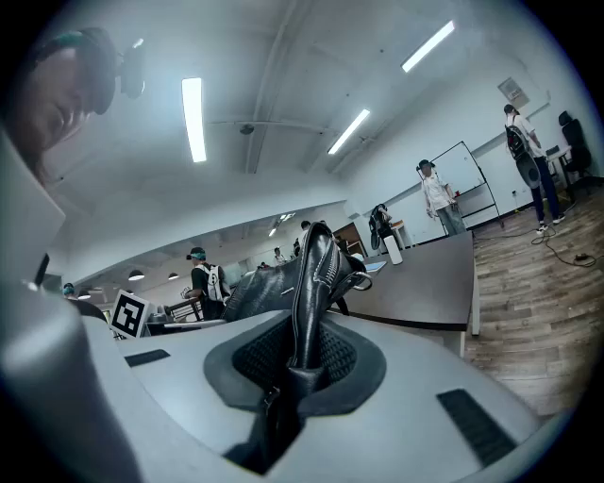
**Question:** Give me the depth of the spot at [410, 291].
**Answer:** Approx. 1.4 ft

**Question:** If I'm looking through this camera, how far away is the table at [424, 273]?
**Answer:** Approx. 1.6 ft

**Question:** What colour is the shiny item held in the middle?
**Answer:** The shiny item in the middle is black.

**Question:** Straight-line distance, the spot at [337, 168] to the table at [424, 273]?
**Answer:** Approx. 15.1 ft

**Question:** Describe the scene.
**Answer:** This is a fisheye view of a large indoor room with white walls, a wood-look floor and long ceiling lights. A shiny black item sits in the gripper in front of a table, and a black-and-white square marker is on the left. Several people, some wearing caps and backpacks, stand around the room, and there is a whiteboard on the right.

